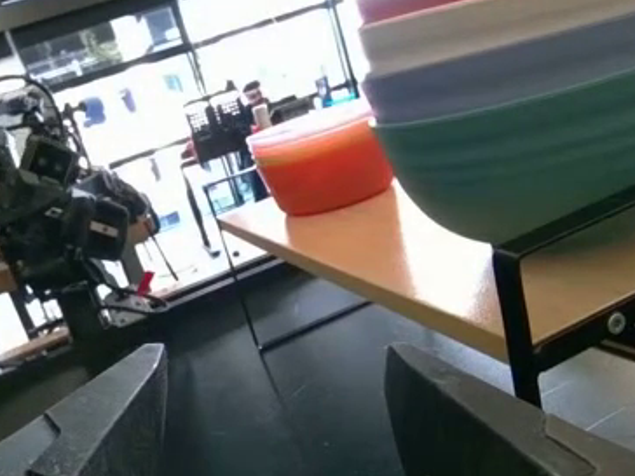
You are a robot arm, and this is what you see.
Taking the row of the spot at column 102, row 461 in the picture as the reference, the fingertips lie above it.
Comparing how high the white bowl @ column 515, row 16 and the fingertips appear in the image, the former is higher.
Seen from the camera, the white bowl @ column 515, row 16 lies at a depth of 7.4 inches.
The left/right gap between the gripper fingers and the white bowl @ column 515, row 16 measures 3.2 inches to the right.
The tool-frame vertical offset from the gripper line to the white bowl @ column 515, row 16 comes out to 2.9 inches up.
